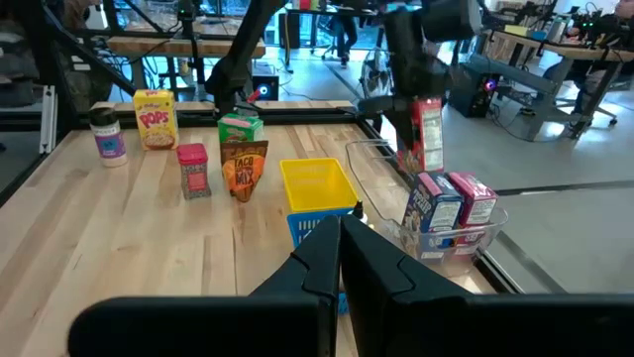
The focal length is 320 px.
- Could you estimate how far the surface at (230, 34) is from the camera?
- It's about 173.7 centimeters away.
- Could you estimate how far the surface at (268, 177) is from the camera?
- It's about 66.0 centimeters away.
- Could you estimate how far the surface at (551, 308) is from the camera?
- It's about 3.5 centimeters away.
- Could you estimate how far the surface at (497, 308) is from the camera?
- It's about 3.5 centimeters away.
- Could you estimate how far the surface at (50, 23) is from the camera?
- It's about 63.8 centimeters away.
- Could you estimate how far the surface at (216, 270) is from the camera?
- It's about 45.1 centimeters away.
